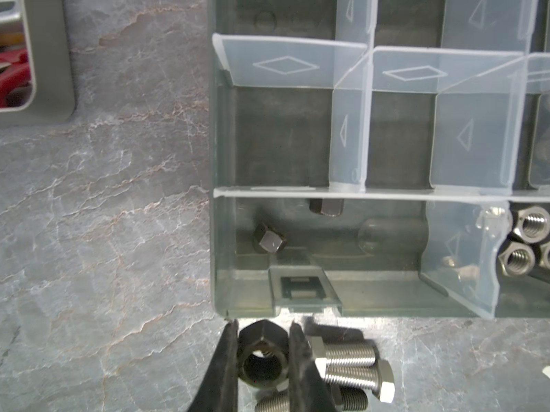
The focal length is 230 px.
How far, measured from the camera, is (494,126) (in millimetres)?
123

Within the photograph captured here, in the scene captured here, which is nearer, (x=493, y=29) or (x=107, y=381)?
(x=493, y=29)

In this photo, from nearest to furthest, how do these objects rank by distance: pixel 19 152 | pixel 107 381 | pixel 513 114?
pixel 513 114, pixel 19 152, pixel 107 381

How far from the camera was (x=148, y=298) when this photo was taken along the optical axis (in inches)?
6.59

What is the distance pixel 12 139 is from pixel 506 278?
35.0 centimetres

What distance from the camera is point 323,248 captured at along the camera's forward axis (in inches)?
6.64

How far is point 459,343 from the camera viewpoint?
190mm

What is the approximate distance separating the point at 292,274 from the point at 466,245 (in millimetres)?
101

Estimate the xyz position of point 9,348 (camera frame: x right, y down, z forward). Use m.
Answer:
(-0.203, 0.102, 0.164)

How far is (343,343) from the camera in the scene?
176mm

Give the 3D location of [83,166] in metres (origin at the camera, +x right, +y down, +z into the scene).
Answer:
(-0.134, -0.026, 0.153)

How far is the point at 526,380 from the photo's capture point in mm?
199

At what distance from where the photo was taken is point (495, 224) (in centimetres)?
12.2

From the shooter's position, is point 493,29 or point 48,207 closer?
point 493,29

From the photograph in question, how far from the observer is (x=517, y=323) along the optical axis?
192 millimetres

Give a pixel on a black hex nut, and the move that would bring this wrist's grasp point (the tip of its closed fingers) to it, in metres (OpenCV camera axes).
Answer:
[261, 360], offset (0.000, 0.008, -0.003)

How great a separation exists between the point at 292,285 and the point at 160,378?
0.433ft

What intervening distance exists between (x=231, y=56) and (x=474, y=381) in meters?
0.283
